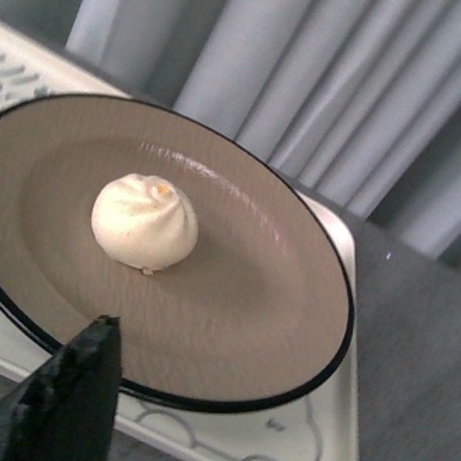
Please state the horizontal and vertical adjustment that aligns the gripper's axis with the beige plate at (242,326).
Left 1.4 cm, down 13.4 cm.
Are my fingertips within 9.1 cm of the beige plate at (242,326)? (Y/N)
N.
